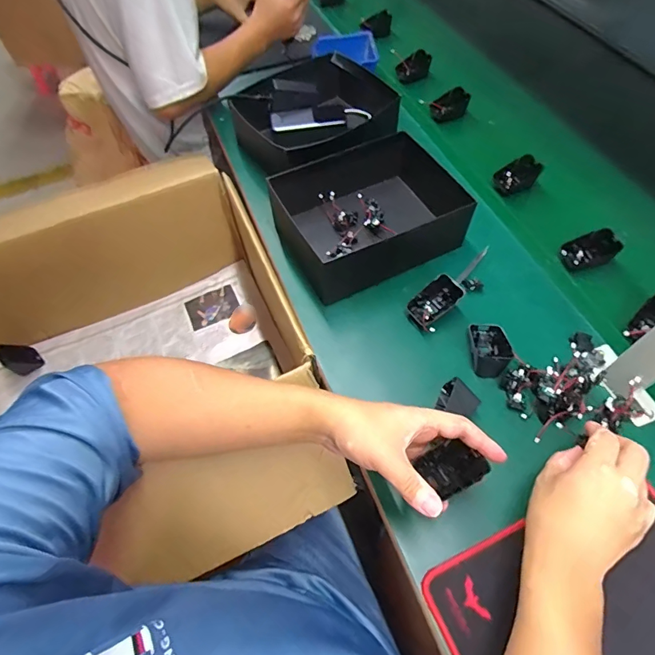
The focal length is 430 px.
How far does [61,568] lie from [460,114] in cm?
84.2

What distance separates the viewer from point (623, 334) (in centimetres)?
53.4

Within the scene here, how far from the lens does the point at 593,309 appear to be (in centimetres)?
56.6

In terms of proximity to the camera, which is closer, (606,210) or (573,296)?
(573,296)

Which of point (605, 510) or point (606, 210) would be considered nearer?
point (605, 510)

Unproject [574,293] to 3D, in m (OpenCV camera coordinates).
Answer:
(0.337, -0.046, 0.583)

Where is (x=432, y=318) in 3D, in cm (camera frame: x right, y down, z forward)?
(14.0, -1.3, 56.9)

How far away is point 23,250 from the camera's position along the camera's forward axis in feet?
1.94

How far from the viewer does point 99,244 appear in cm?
65.7

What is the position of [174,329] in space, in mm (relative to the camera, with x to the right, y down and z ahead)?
(-268, 3, 747)

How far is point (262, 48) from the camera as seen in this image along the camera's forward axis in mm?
803

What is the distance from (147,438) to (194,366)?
0.254 feet

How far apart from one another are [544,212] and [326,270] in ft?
1.24

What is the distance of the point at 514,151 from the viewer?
2.377 feet

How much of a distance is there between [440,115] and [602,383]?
21.33 inches

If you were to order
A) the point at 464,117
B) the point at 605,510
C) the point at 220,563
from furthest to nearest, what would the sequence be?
the point at 464,117, the point at 220,563, the point at 605,510

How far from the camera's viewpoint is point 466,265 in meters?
0.62

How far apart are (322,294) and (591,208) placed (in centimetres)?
43.8

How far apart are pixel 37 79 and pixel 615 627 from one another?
2.21 m

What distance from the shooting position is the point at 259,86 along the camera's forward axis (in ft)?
2.34

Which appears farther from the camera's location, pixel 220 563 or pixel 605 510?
pixel 220 563

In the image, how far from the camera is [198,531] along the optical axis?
46.2cm

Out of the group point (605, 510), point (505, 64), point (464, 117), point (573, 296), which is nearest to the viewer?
point (605, 510)
